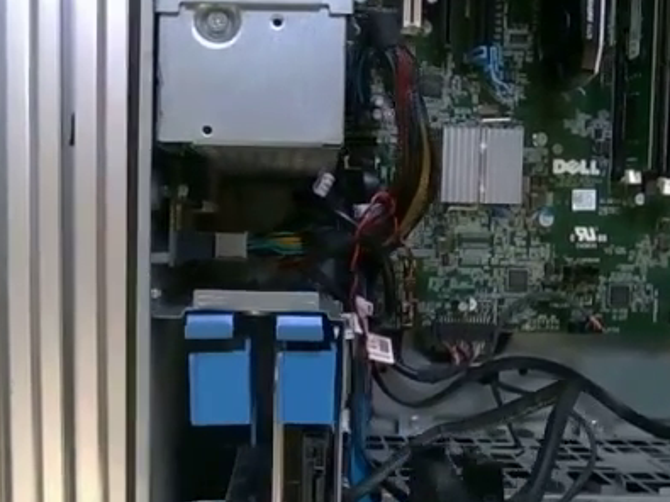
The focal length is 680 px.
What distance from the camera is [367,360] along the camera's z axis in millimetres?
316

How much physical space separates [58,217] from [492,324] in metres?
0.254

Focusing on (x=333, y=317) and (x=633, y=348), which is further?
(x=633, y=348)

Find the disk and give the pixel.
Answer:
[311,468]

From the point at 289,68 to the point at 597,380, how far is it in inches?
10.98

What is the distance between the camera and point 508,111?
1.237 feet

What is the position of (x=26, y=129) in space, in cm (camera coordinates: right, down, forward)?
(-17.8, -7.0, 37.5)

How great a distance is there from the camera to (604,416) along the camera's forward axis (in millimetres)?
395

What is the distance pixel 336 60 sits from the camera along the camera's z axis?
0.227 meters

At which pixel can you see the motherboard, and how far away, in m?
[558,190], 0.382 m

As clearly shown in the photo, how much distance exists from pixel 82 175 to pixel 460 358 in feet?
0.782

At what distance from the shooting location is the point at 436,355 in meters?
0.379

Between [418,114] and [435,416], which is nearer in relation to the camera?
[418,114]

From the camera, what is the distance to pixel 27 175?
37.6 centimetres

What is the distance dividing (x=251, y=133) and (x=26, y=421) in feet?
0.845

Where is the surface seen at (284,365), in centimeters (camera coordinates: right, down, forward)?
(-1.8, 4.0, 23.6)

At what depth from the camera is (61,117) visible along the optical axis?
0.379m

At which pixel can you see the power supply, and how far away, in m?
(253, 39), 0.224 m

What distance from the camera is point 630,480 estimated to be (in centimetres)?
32.7

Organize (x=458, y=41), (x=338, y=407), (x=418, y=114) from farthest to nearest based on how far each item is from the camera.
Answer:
(x=458, y=41)
(x=418, y=114)
(x=338, y=407)
